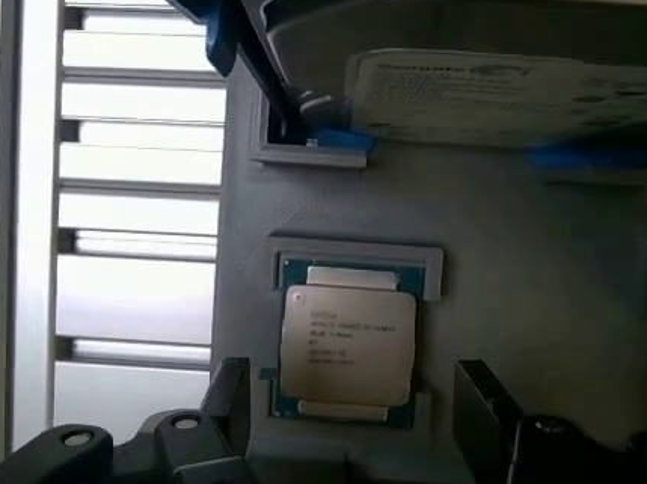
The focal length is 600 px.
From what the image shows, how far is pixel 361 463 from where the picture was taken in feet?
0.690

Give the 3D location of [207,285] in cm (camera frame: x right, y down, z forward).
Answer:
(-4.1, 1.5, 21.1)

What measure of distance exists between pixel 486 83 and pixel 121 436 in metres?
0.186

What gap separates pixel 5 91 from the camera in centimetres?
20.7

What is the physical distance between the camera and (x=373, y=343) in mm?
191

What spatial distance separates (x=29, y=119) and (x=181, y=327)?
9.3 cm

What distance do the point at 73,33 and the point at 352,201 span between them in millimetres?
116

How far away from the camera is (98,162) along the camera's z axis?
0.209 metres

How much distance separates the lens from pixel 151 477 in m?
0.098

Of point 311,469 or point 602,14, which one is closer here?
point 602,14

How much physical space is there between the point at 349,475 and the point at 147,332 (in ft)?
0.284

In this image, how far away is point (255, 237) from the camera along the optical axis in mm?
202

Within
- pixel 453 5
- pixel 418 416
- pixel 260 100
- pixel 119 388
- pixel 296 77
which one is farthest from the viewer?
pixel 119 388

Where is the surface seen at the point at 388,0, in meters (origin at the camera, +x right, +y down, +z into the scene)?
(0.007, -0.025, 0.060)

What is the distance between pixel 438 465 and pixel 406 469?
0.011 m

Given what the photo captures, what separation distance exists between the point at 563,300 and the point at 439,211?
0.051m

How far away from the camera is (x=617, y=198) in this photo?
19.8 cm

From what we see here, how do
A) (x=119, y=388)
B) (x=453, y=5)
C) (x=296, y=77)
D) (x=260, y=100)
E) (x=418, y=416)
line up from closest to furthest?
(x=453, y=5) → (x=296, y=77) → (x=260, y=100) → (x=418, y=416) → (x=119, y=388)

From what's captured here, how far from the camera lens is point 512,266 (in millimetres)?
201

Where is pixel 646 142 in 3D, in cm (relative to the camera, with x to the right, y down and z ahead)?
(8.4, -2.6, 15.5)

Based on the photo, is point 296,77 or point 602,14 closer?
point 602,14

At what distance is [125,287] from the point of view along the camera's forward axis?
8.38 inches
